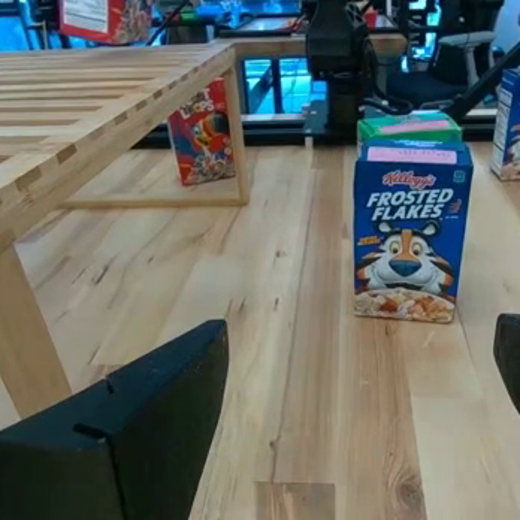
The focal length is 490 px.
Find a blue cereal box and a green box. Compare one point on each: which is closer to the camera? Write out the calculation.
Blue cereal box: at (411, 174), depth ≈ 31.4 cm
Green box: at (428, 126), depth ≈ 36.4 cm
Depths: 31.4 < 36.4
Answer: blue cereal box
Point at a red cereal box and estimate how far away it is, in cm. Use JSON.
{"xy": [199, 130], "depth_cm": 59.9}
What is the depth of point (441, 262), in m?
0.342
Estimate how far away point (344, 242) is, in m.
0.483
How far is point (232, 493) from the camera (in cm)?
25.2
